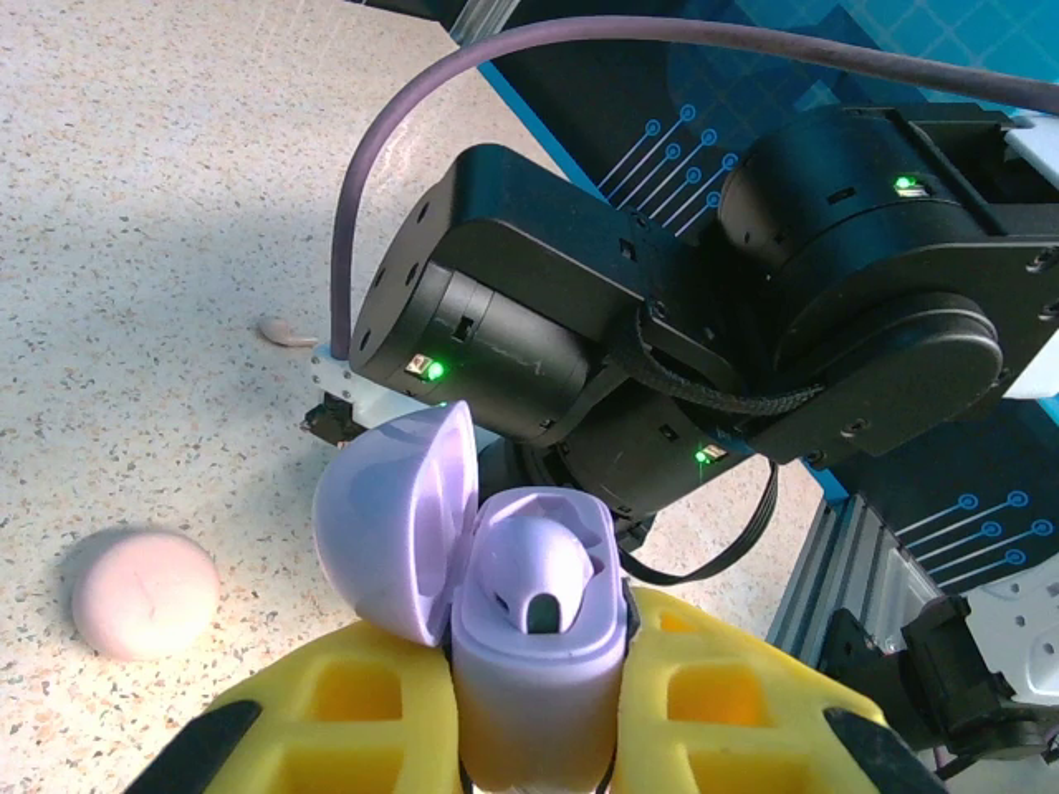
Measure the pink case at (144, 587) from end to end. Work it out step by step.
Real size ≈ 4.6 cm
Opposite edges: (141, 533), (150, 657)
Apparent size = √((150 − 141)² + (657 − 533)²) = 124 px
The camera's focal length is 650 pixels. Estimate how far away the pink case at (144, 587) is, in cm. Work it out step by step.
Distance from the camera = focal length × real size ÷ apparent size = 650 × 4.6 ÷ 124 = 24.1 cm
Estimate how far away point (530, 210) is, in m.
0.151
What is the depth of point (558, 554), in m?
0.071
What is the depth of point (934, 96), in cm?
59.6
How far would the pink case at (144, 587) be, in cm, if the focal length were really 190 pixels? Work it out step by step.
Distance from the camera = focal length × real size ÷ apparent size = 190 × 4.6 ÷ 124 = 7.0 cm
